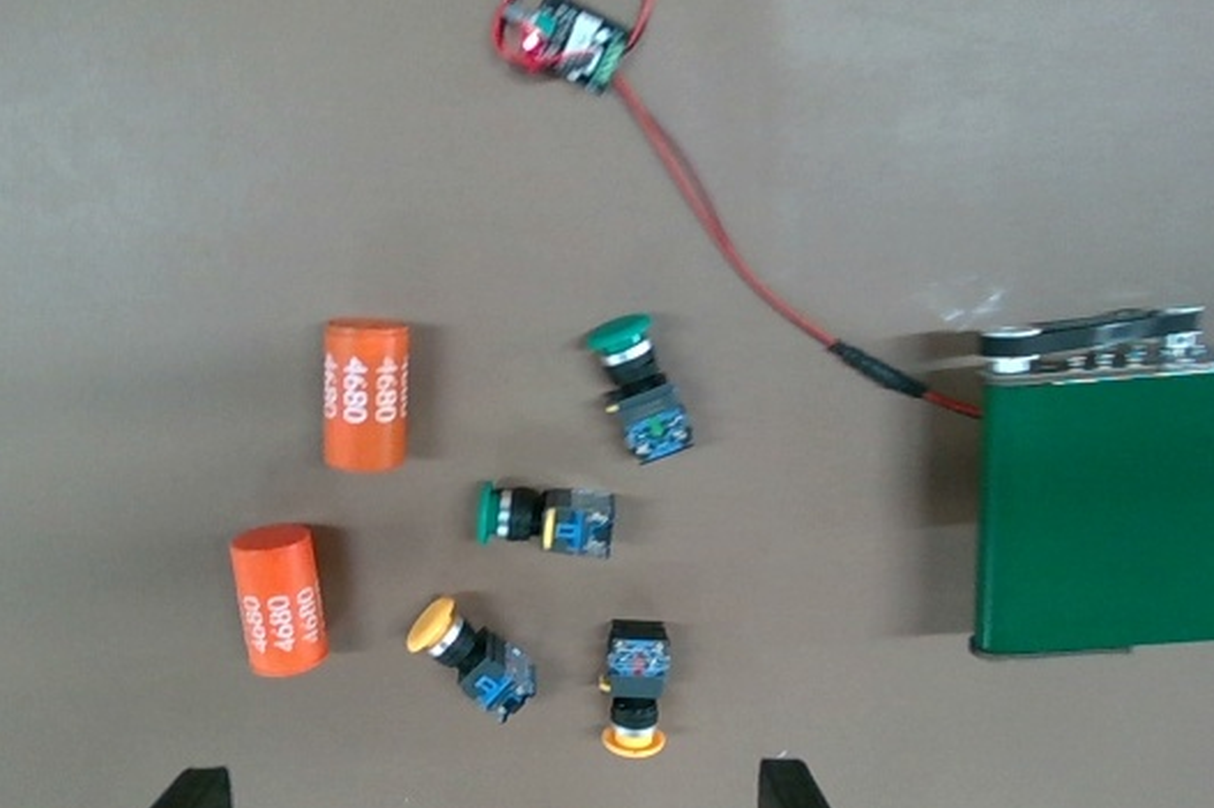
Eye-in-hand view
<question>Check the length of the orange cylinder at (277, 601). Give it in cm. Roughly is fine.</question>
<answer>Roughly 9 centimeters</answer>
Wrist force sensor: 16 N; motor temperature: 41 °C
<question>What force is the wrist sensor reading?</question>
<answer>16 N</answer>
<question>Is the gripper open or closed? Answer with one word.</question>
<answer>Open</answer>
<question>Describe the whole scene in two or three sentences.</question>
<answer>Two orange cylinders marked 4680 and four push buttons, two with green caps and two with yellow caps, lie on a plain grey-brown surface. On the right is a large green box-shaped object with a red cable running to a small circuit board at the top. Two dark gripper tips show at the bottom edge.</answer>
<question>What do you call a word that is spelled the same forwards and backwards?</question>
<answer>It is called a palindrome.</answer>
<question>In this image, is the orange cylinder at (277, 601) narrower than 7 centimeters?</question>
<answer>Yes</answer>
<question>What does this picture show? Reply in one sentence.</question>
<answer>It shows a robot gripper's view of push buttons, orange cylinders and a green block wired to a small circuit board, all on a plain surface.</answer>
